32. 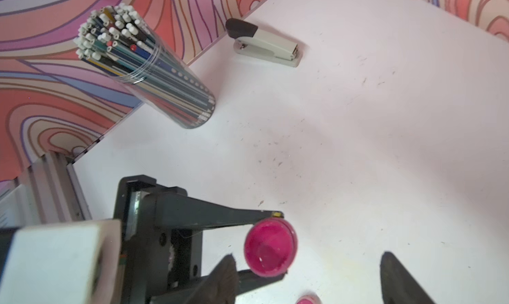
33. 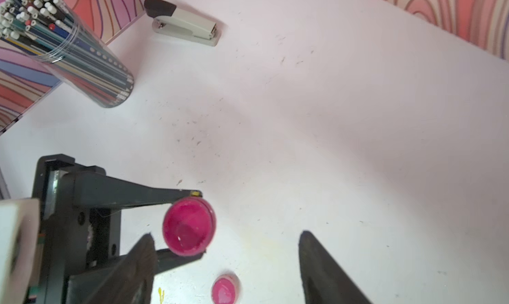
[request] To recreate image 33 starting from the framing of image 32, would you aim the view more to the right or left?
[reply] Right
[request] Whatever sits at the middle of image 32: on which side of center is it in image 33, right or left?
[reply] Left
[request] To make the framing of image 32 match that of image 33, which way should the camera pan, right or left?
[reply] Right
